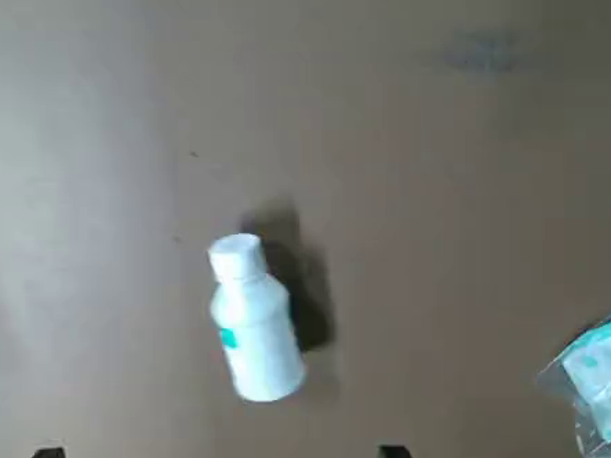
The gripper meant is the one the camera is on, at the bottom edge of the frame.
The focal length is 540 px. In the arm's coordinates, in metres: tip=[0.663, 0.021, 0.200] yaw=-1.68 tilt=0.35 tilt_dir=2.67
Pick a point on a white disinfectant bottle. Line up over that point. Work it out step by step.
White disinfectant bottle: pixel (250, 302)
Going straight down, the gripper lands at: (283, 218)
Gap right in the image ≈ -0.017 m
Gap up in the image ≈ -0.040 m
Image right, in the arm's axes = (cos(yaw), sin(yaw)) = (cos(-1.68), sin(-1.68)) = (-0.109, -0.994)
Image up, in the arm's axes = (-sin(yaw), cos(yaw)) = (0.994, -0.109)
Move = gap right × image right + gap up × image up = -0.017 × (-0.109, -0.994) + (-0.040) × (0.994, -0.109) = (-0.038, 0.021) m
Target = tip + move = (0.663, 0.021) + (-0.038, 0.021) = (0.625, 0.042) m
Distance to move = √((-0.038)² + 0.021²) = 0.043 m
Lined up before moving (within 0.02 m)? 0.043 ≥ 0.02, so no
